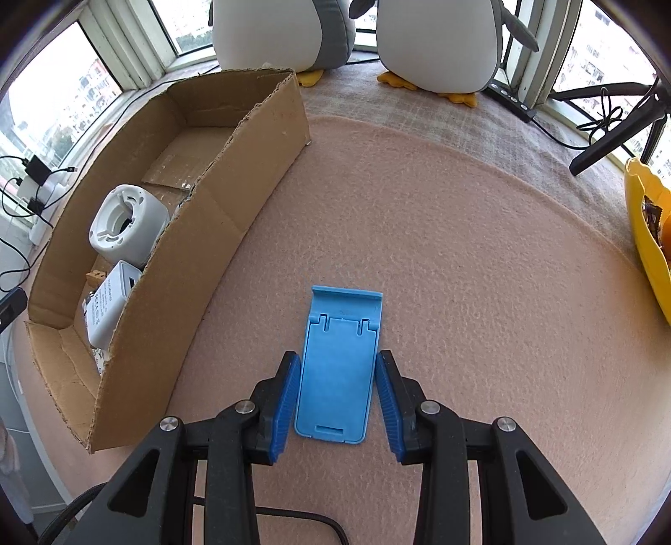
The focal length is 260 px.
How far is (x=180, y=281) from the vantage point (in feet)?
0.36

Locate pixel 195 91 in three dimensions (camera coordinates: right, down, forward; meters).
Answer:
(-0.129, -0.182, 0.156)

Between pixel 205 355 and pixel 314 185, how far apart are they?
0.13 metres

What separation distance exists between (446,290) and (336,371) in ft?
0.24

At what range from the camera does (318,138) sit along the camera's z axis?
6.99 inches

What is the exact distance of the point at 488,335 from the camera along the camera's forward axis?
0.12 metres

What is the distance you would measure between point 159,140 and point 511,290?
0.32 meters

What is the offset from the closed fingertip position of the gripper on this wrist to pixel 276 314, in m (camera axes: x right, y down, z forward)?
(-0.034, -0.024, 0.010)

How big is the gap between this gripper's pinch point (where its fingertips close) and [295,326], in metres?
0.03

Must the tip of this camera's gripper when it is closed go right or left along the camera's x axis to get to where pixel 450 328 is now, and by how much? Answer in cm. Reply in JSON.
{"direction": "right", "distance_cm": 5.9}

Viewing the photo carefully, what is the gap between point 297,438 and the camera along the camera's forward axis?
11.9 cm

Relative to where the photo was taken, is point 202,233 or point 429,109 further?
point 429,109

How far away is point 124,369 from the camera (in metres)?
0.09

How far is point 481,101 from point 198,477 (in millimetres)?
405

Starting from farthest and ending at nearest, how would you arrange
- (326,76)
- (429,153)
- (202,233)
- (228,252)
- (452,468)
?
(326,76) > (429,153) > (228,252) > (202,233) > (452,468)

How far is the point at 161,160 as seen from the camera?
0.615 feet

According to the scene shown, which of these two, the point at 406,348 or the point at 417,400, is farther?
the point at 406,348

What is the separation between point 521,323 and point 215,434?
15.9 centimetres

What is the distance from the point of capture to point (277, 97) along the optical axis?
113 mm

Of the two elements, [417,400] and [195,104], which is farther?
[195,104]

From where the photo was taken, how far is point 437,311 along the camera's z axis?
131 mm

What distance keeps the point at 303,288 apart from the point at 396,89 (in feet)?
0.73

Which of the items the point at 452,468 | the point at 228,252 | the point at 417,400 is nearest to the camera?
the point at 452,468

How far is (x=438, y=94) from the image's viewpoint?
18.8 cm

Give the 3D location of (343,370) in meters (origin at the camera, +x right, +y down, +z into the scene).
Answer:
(0.003, 0.038, 0.121)

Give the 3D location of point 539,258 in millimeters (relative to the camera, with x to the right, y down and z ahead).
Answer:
(135, -22, 133)

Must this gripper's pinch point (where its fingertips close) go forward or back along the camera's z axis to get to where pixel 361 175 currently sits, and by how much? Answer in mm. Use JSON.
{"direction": "forward", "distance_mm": 33}
